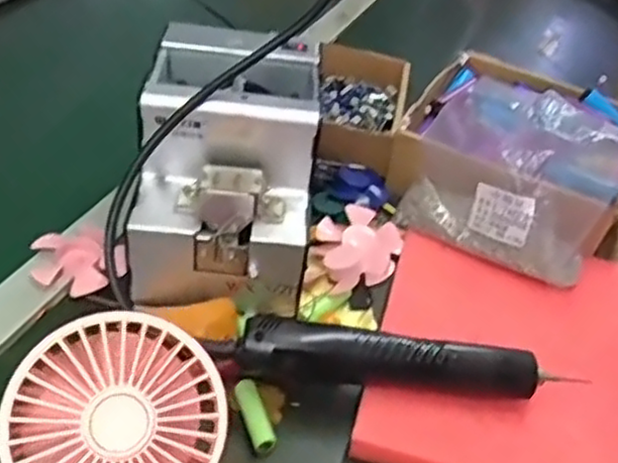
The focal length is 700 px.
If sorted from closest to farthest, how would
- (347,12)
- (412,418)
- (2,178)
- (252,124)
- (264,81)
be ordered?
(412,418) → (252,124) → (264,81) → (2,178) → (347,12)

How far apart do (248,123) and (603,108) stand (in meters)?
0.398

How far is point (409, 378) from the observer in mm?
461

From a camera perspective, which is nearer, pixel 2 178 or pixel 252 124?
pixel 252 124

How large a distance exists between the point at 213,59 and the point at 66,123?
468 mm

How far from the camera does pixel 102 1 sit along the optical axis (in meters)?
0.962

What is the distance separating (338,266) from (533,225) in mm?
163

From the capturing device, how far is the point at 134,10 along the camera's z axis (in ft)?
3.181

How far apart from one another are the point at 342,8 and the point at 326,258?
0.519 m

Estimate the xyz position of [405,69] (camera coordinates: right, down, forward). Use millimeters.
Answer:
(102, -171, 743)

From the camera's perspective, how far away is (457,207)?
23.01 inches

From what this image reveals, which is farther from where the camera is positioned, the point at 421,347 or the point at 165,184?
the point at 165,184

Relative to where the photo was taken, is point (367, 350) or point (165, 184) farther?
point (165, 184)

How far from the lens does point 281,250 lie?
0.487 metres

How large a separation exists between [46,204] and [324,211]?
0.467 meters

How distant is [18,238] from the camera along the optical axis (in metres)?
0.894

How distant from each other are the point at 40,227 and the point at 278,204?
1.693ft

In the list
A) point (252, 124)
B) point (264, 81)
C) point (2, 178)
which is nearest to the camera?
point (252, 124)

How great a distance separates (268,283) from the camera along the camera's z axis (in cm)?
50.3

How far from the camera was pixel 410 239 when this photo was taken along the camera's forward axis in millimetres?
591

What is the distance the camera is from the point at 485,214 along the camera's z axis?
57.0 cm

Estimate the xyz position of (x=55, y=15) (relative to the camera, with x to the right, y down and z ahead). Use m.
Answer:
(-0.336, -0.286, 0.936)

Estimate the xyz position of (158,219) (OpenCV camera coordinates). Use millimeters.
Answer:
(-104, -8, 485)
